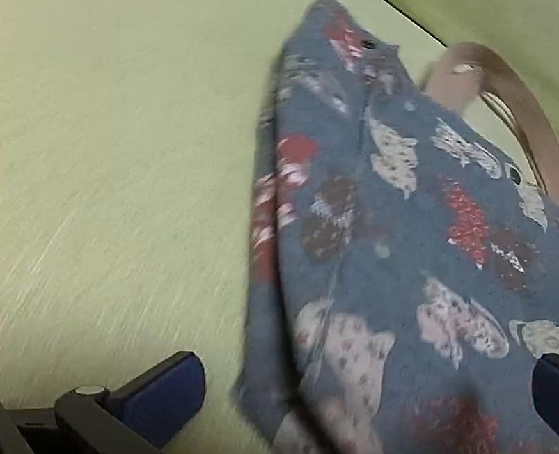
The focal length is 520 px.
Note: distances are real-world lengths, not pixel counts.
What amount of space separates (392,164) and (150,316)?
12.7cm

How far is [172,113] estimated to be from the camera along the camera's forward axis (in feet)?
0.69

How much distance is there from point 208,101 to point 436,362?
0.14m

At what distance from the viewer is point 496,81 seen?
387 mm

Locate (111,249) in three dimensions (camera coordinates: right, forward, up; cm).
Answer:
(-5.5, 16.2, -0.7)

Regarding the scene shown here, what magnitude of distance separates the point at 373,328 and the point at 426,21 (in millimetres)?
368

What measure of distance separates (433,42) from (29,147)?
0.36 metres

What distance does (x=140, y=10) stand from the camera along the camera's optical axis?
0.785ft

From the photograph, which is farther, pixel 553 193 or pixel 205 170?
pixel 553 193

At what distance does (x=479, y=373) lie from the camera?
0.577 ft

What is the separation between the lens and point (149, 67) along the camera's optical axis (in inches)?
8.59

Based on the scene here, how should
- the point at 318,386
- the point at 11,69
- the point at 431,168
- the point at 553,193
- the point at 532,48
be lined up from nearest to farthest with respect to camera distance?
the point at 318,386 < the point at 11,69 < the point at 431,168 < the point at 553,193 < the point at 532,48

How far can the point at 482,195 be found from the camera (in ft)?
0.82

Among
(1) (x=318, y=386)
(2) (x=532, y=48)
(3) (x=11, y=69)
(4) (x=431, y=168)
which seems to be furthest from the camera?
(2) (x=532, y=48)

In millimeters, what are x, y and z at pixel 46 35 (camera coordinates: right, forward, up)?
(-105, 201, 82)

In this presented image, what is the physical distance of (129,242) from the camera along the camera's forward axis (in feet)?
0.55

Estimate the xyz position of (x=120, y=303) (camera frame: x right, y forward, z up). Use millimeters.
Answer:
(-49, 154, -23)

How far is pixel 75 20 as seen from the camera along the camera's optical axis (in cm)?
21.3

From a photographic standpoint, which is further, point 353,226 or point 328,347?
point 353,226

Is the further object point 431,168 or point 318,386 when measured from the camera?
point 431,168

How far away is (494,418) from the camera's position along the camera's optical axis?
166 millimetres

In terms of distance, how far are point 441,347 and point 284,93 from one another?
0.12 m

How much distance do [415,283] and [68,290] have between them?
123 mm
